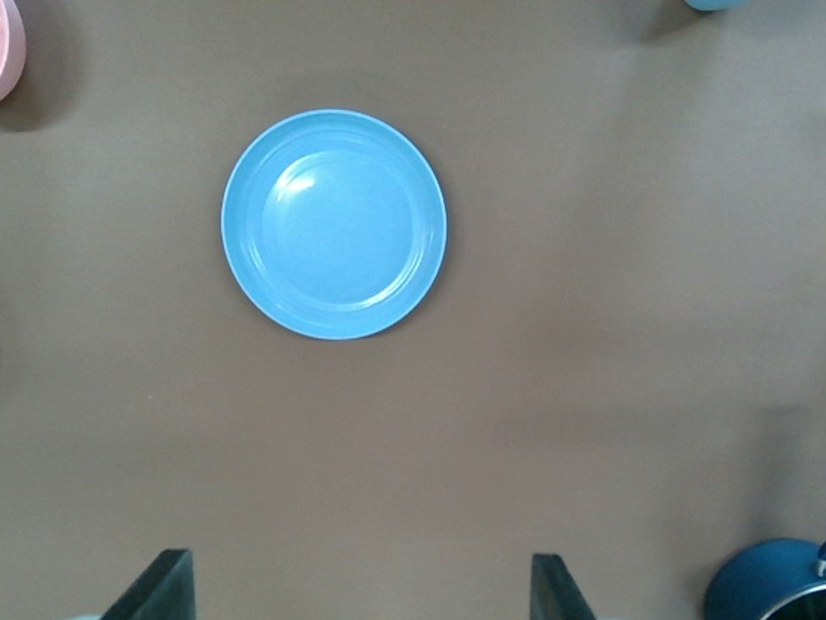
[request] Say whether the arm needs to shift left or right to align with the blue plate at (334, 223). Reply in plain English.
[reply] It's left for the blue plate at (334, 223).
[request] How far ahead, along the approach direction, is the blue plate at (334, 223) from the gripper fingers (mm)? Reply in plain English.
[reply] 374 mm from the fingertips.
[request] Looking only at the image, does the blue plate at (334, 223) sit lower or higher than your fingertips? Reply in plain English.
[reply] The blue plate at (334, 223) is higher in the image.
